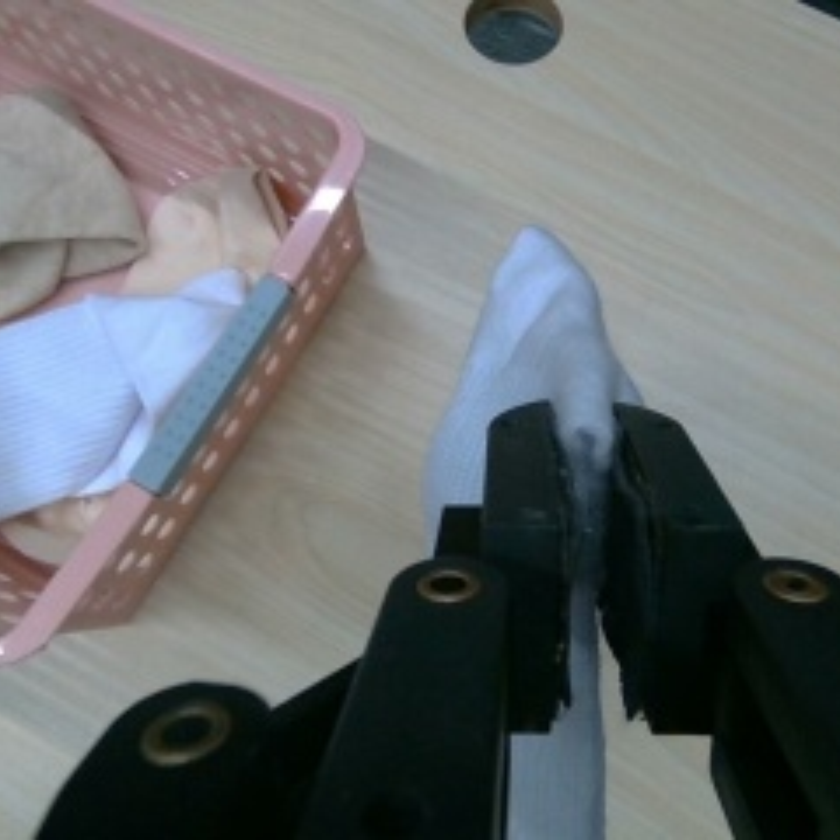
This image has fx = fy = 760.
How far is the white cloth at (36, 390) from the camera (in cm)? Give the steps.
Real size ≈ 6.9 cm
Opposite edges: (16, 325), (70, 495)
Size in pixels = sqrt((70 - 16)^2 + (495 - 325)^2) = 178 px
Depth = focal length * real size / size in pixels = 760 * 6.9 / 178 = 29.5 cm
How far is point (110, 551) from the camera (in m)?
0.23
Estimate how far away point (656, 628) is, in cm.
7.8
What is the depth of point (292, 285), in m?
0.25
